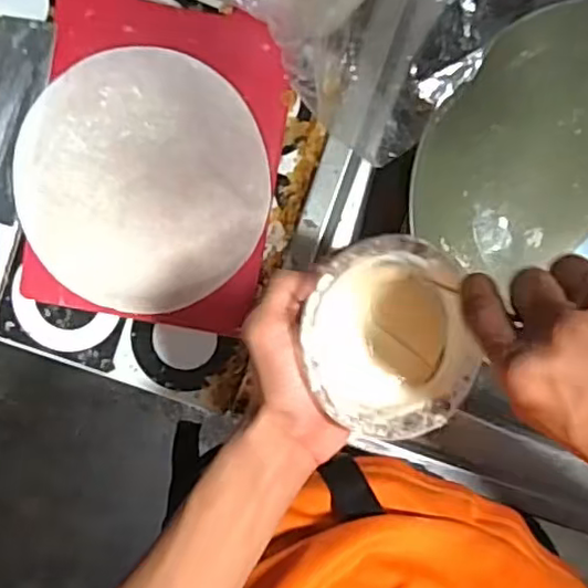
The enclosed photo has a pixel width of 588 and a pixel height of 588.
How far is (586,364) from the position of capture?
268 millimetres

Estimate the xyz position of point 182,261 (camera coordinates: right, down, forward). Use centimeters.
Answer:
(-8.7, -2.4, 54.4)

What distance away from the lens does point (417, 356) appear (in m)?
0.40

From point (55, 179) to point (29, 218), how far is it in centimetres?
3.6

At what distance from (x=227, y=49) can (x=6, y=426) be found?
1064mm

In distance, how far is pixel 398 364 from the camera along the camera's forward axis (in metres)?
0.40

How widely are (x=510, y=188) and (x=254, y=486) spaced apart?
0.29 metres

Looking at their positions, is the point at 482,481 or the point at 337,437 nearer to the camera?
the point at 337,437

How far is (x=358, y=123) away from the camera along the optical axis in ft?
1.78

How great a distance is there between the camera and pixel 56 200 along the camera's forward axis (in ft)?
1.76

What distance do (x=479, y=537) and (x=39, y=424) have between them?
1094 mm

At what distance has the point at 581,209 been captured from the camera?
1.684 ft

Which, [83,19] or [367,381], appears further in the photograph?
[83,19]

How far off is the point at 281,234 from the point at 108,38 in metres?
0.20

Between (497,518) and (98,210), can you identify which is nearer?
(497,518)

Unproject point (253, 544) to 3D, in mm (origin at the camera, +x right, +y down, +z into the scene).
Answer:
(-23, 142, 376)

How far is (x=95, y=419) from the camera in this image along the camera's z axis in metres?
1.29

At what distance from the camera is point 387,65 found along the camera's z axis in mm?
538

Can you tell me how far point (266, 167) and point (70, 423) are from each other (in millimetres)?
933

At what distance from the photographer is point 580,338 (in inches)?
10.57

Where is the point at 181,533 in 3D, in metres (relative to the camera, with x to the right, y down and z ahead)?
(-0.062, 0.132, 0.367)

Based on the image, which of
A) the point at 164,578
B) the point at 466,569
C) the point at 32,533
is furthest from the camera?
the point at 32,533

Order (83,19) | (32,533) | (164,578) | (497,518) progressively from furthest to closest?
(32,533) → (83,19) → (497,518) → (164,578)
